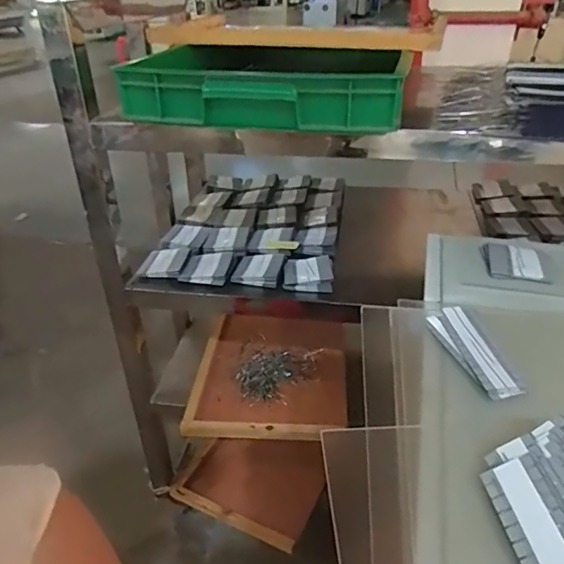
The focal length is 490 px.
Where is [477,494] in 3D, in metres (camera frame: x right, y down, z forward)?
(0.148, 0.161, 0.369)

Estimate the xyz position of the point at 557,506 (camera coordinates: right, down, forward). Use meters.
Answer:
(0.186, 0.152, 0.330)

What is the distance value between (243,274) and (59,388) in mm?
1095

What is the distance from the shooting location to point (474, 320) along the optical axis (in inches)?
21.38

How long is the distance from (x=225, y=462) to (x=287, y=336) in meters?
0.329

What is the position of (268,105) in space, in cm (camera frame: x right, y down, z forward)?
(-1.7, -21.9, 60.7)

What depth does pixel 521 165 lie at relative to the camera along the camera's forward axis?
3.779 ft

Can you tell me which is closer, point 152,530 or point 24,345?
point 152,530

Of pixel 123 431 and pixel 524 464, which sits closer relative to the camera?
pixel 524 464

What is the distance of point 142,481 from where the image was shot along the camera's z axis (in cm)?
119.3

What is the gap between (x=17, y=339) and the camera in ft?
5.887

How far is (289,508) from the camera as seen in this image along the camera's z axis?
1.053 m

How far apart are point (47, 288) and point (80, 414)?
0.527 m

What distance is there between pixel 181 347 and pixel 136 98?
0.591 m

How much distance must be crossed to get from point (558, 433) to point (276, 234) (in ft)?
2.111

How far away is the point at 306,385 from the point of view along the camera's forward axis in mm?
987

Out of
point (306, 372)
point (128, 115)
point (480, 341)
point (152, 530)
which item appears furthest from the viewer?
point (152, 530)

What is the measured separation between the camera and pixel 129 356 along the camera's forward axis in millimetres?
912

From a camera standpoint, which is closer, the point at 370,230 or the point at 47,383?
the point at 370,230

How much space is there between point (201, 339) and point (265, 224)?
0.296 meters

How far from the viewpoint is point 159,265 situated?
84.5 cm

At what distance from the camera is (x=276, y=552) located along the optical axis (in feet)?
3.252

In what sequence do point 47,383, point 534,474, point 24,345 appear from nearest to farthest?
point 534,474, point 47,383, point 24,345
